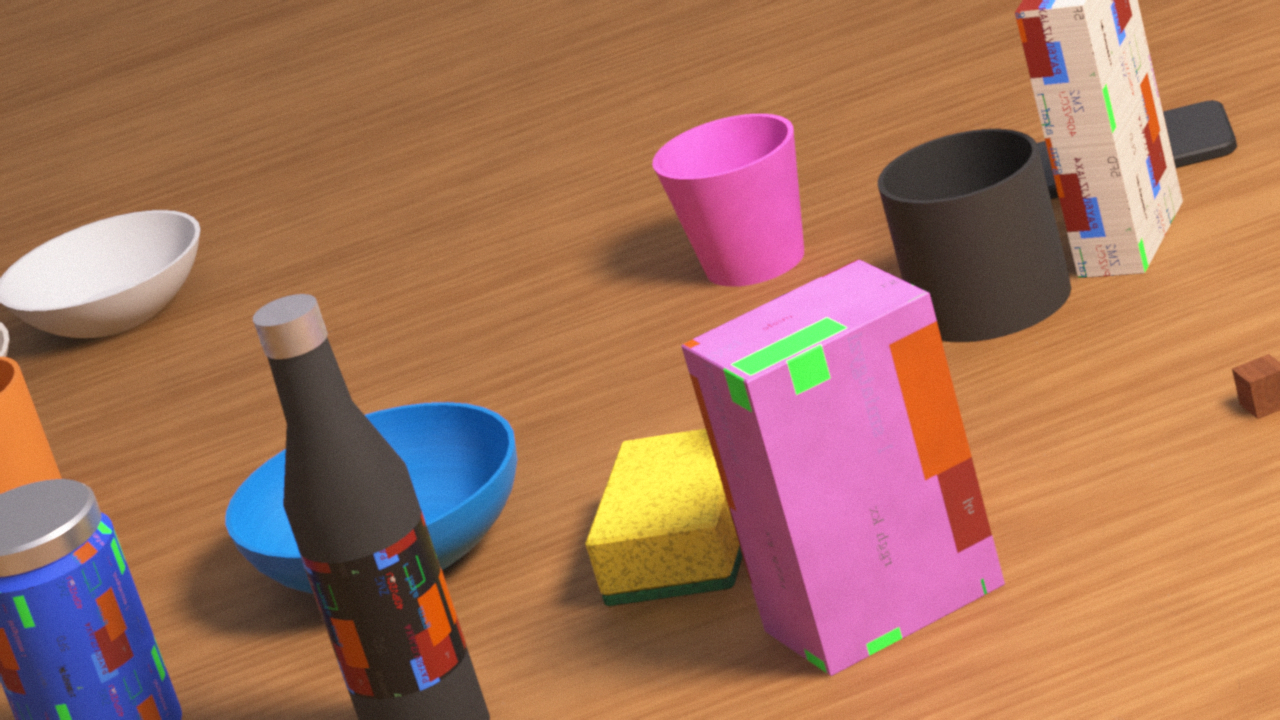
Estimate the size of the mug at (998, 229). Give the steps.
True span ≈ 8.7 cm
Endpoints: (896, 255), (1054, 216)
Span in pixels = √((1054 − 896)² + (255 − 216)²) = 163 px
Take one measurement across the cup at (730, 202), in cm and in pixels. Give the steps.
True span ≈ 7.1 cm
Endpoints: (676, 213), (798, 189)
Span in pixels = √((798 − 676)² + (213 − 189)²) = 124 px
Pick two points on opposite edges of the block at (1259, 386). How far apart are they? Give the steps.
True span ≈ 2.8 cm
Endpoints: (1254, 359), (1266, 415)
Span in pixels = √((1266 − 1254)² + (415 − 359)²) = 57 px
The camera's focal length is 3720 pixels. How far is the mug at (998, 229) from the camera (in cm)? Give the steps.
Distance = focal length × true span / span in pixels = 3720 × 8.7 / 163 = 198.6 cm
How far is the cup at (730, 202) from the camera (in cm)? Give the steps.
Distance = focal length × true span / span in pixels = 3720 × 7.1 / 124 = 213.0 cm
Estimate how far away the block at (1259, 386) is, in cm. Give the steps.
Distance = focal length × true span / span in pixels = 3720 × 2.8 / 57 = 182.7 cm
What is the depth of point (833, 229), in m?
2.176
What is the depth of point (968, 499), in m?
1.732
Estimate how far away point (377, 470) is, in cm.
169.7
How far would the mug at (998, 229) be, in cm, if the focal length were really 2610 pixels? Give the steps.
Distance = focal length × true span / span in pixels = 2610 × 8.7 / 163 = 139.3 cm
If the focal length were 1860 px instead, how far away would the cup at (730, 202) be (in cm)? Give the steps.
Distance = focal length × true span / span in pixels = 1860 × 7.1 / 124 = 106.5 cm
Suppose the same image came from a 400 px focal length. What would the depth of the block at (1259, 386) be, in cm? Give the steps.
Distance = focal length × true span / span in pixels = 400 × 2.8 / 57 = 19.6 cm
